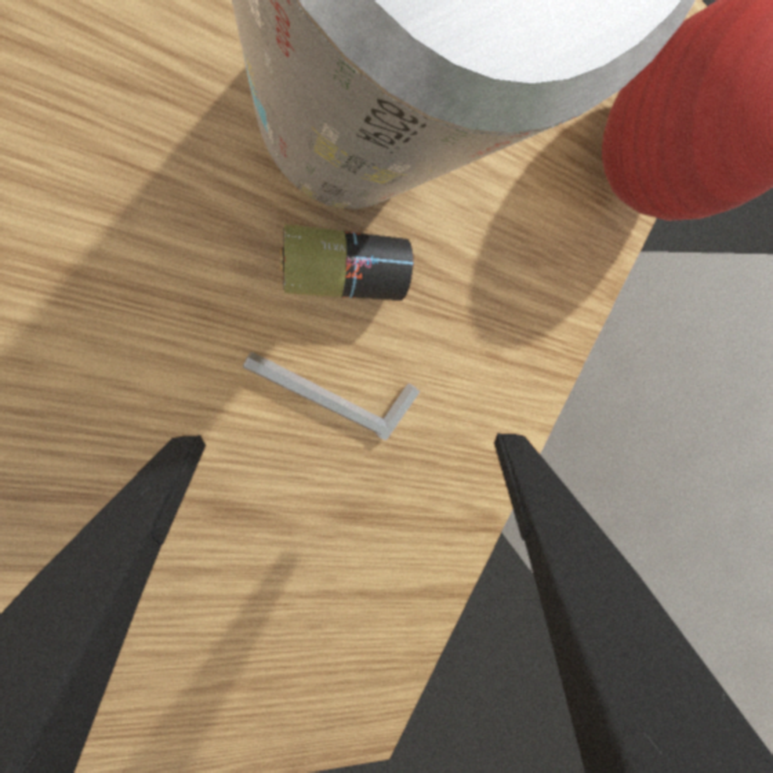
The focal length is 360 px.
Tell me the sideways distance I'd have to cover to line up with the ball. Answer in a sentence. In the left-right direction, the ball is displaced from the claw by 11.8 centimetres right.
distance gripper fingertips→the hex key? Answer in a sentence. The Euclidean distance from the gripper fingertips to the hex key is 5.6 centimetres.
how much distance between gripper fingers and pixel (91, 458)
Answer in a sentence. Pixel (91, 458) is located 12.9 centimetres from the end effector's fingertips.
